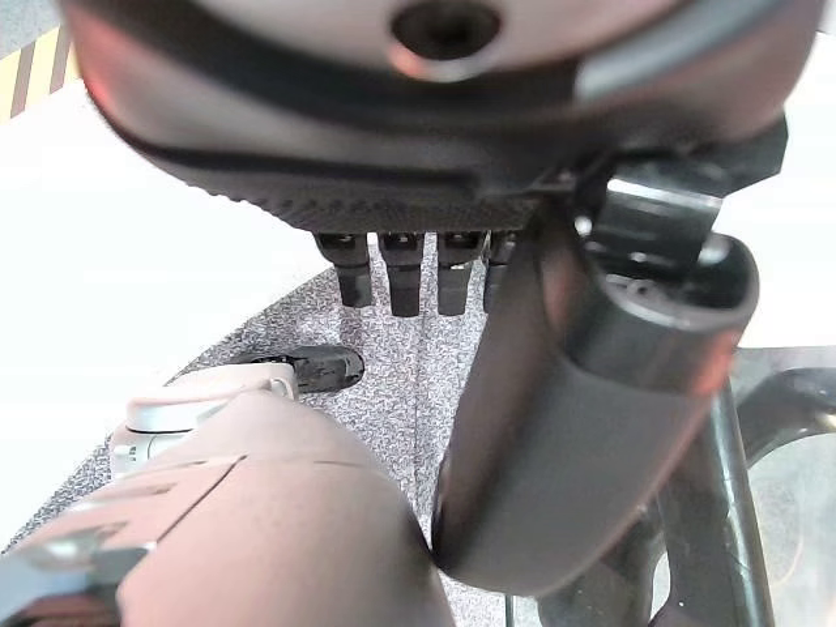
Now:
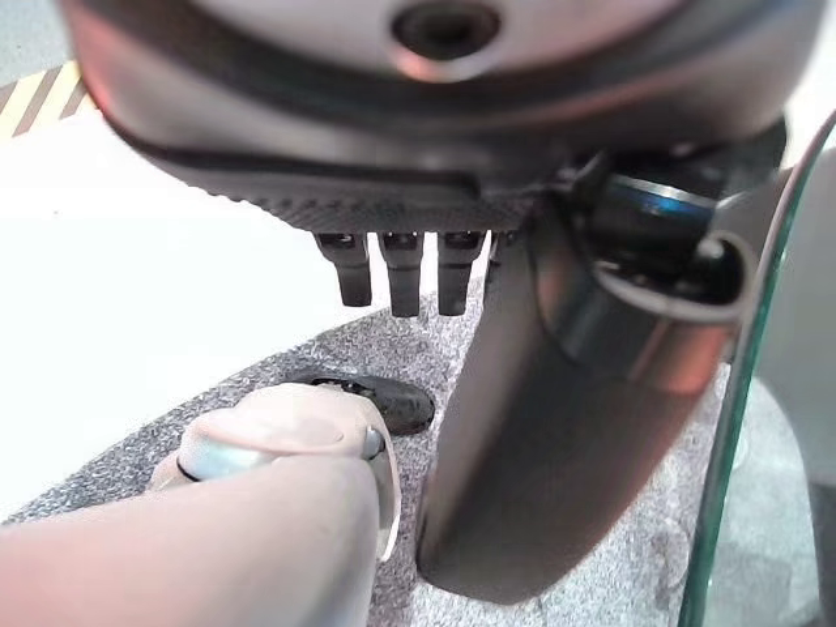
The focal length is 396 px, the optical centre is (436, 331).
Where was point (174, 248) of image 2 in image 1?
[84, 275]
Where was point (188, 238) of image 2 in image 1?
[95, 262]
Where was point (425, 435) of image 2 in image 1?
[359, 384]
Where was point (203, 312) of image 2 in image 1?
[130, 327]
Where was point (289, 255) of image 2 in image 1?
[196, 258]
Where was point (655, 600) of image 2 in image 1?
hidden
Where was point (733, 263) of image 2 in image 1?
on the gripper
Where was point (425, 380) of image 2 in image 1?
[348, 340]
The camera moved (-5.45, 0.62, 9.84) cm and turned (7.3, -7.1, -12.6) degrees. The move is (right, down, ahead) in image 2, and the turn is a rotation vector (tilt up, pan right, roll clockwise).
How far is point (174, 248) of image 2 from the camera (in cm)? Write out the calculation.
Same point in image 1: (84, 275)
Lens distortion: small
With the camera's turn undone = (84, 275) rotated by (-7.3, 7.1, 12.6) degrees = (181, 266)
Shift in y = 266 - 248 = 18 px
Pixels from centre = 266 - 331 = -65 px
Depth = (focal length * move down - pixels from centre * move ahead) / shift = (396 * 0.62 - (-65) * 9.84) / 18 = (245.52 - (-639.6)) / 18 = 885.12 / 18 = 49.2 cm
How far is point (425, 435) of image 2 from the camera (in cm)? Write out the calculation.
Same point in image 1: (359, 384)
Lens distortion: small
With the camera's turn undone = (359, 384) rotated by (-7.3, 7.1, 12.6) degrees = (392, 422)
Shift in x = 392 - 425 = -33 px
Pixels from centre = 392 - 436 = -44 px
Depth = (focal length * move right - pixels from centre * move ahead) / shift = (396 * (-5.45) - (-44) * 9.84) / (-33) = (-2158.2 - (-432.96)) / (-33) = -1725.24 / (-33) = 52.3 cm
